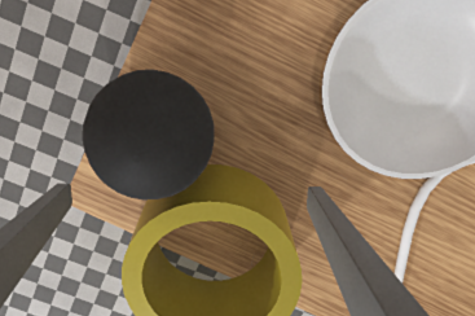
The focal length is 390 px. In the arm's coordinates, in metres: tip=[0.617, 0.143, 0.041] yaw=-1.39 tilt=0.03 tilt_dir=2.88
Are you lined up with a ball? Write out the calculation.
Ball: pixel (148, 135)
Spot straight below the gripper: (197, 150)
Offset right in the picture ≈ -0.020 m
Offset up in the picture ≈ 0.011 m
Picture right, in the arm's axes = (cos(yaw), sin(yaw)) = (cos(-1.39), sin(-1.39)) = (0.180, -0.984)
Picture up, in the arm's axes = (-sin(yaw), cos(yaw)) = (0.984, 0.180)
Move = offset right × picture right + offset up × picture up = -0.020 × (0.180, -0.984) + 0.011 × (0.984, 0.180) = (0.007, 0.022) m
New position = tip + move = (0.617, 0.143) + (0.007, 0.022) = (0.624, 0.165) m
Distance to move = √(0.007² + 0.022²) = 0.023 m
Lined up (within 0.02 m)? 0.023 ≥ 0.02, so no
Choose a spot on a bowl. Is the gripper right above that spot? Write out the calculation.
Bowl: pixel (429, 75)
Spot straight below the gripper: (197, 150)
Offset right in the picture ≈ 0.127 m
Offset up in the picture ≈ 0.027 m
Picture right, in the arm's axes = (cos(yaw), sin(yaw)) = (cos(-1.39), sin(-1.39)) = (0.180, -0.984)
Picture up, in the arm's axes = (-sin(yaw), cos(yaw)) = (0.984, 0.180)
Move = offset right × picture right + offset up × picture up = 0.127 × (0.180, -0.984) + 0.027 × (0.984, 0.180) = (0.049, -0.120) m
New position = tip + move = (0.617, 0.143) + (0.049, -0.120) = (0.666, 0.023) m
Distance to move = √(0.049² + (-0.120)²) = 0.130 m
Lined up (within 0.02 m)? 0.130 ≥ 0.02, so no
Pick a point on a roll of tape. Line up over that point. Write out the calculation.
Roll of tape: pixel (210, 302)
Spot straight below the gripper: (197, 150)
Offset right in the picture ≈ 0.005 m
Offset up in the picture ≈ -0.117 m
Picture right, in the arm's axes = (cos(yaw), sin(yaw)) = (cos(-1.39), sin(-1.39)) = (0.180, -0.984)
Picture up, in the arm's axes = (-sin(yaw), cos(yaw)) = (0.984, 0.180)
Move = offset right × picture right + offset up × picture up = 0.005 × (0.180, -0.984) + (-0.117) × (0.984, 0.180) = (-0.114, -0.026) m
New position = tip + move = (0.617, 0.143) + (-0.114, -0.026) = (0.503, 0.117) m
Distance to move = √((-0.114)² + (-0.026)²) = 0.117 m
Lined up to begin with (within 0.02 m)? 0.117 ≥ 0.02, so no
